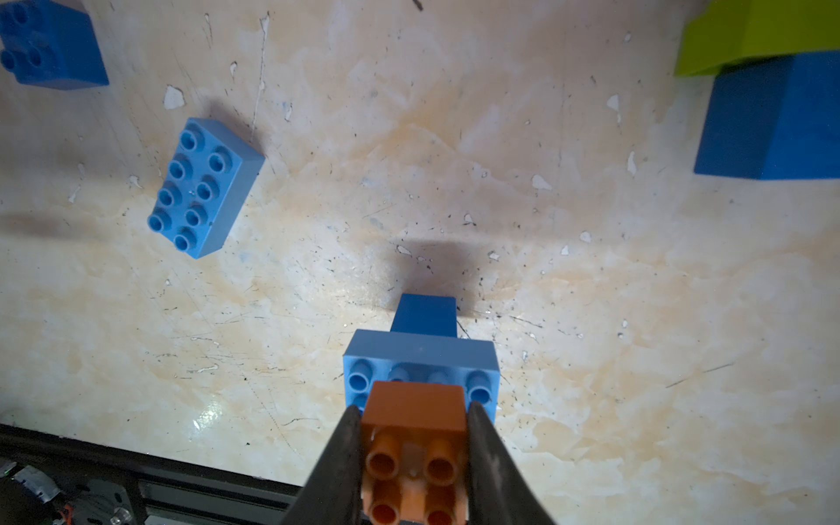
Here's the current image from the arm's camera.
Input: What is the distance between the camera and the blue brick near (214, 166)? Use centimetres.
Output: 14.4 cm
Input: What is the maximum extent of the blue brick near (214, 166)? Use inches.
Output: 2.5 in
